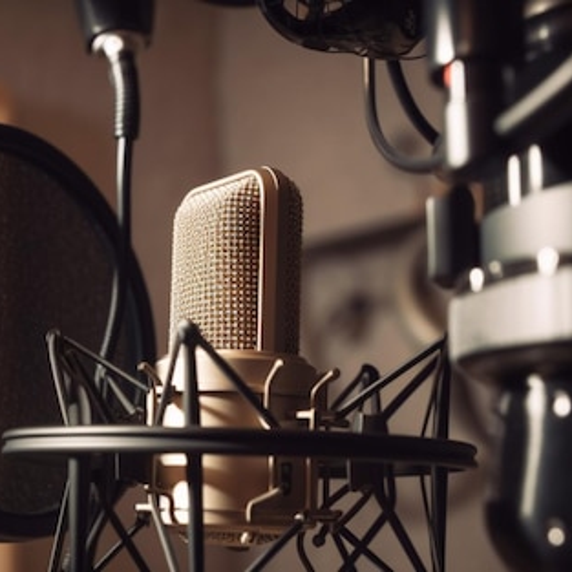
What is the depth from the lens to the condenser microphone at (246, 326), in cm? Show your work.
Edge pixels: (253, 168), (229, 548)
Actual size across the view ≈ 14.6 cm
Size in the image = √((253 - 229)² + (548 - 168)²) = 381 px
Focal length ≈ 1180 px
Depth = focal length × actual size / size in the image = 1180 × 14.6 / 381 = 45.2 cm
